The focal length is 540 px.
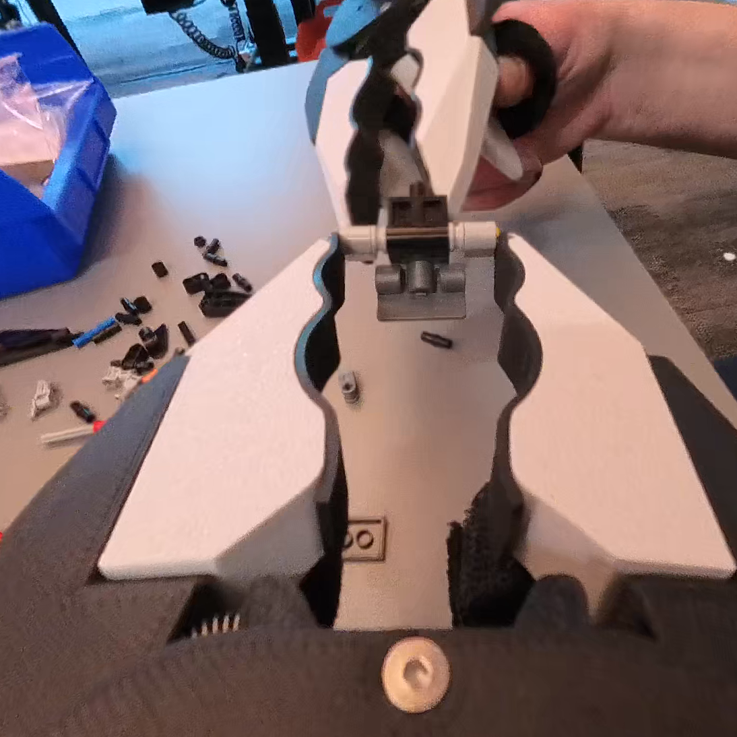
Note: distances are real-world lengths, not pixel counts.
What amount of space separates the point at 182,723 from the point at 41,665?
0.018m

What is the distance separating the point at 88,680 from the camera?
60 millimetres

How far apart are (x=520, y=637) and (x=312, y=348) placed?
6.0 cm

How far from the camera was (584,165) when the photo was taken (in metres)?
1.558

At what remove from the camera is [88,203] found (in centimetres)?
36.9

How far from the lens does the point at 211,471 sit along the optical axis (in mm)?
77

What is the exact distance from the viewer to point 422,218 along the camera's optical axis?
13.6 cm

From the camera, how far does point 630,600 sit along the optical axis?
62mm

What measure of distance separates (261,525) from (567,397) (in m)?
0.047

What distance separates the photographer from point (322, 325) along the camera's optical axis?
0.103m

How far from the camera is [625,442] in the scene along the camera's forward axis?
75mm

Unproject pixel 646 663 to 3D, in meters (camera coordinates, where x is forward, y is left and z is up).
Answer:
(0.052, -0.026, -0.027)

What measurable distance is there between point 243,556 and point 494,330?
0.730 ft

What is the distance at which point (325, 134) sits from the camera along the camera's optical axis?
0.655 feet

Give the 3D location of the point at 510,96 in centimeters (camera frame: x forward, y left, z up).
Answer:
(20.1, -5.7, 11.0)

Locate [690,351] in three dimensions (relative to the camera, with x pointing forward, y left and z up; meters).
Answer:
(0.241, -0.151, 0.009)
